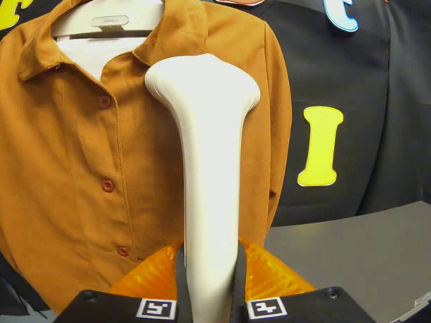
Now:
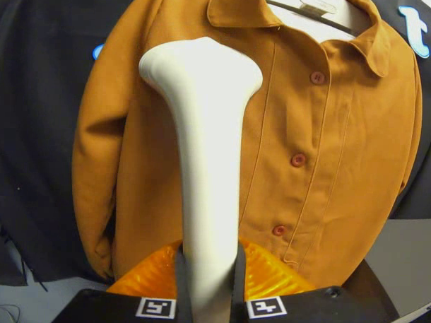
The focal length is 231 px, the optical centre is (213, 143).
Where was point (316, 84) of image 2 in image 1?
[104, 108]
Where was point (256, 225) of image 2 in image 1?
[101, 246]
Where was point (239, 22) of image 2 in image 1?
[32, 72]
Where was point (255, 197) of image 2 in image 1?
[85, 222]
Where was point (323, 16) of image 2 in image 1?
[126, 29]
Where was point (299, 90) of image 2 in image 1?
[90, 117]
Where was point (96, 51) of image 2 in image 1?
hidden
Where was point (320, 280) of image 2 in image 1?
hidden
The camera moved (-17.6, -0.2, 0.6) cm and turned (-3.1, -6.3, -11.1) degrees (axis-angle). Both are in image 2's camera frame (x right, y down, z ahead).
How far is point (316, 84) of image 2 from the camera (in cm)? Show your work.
In image 1: (104, 108)
Lens distortion: too large to triangulate
Estimated depth: about 20.7 cm
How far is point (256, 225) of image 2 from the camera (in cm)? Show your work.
In image 1: (101, 246)
Lens distortion: too large to triangulate
Estimated depth: about 23.4 cm
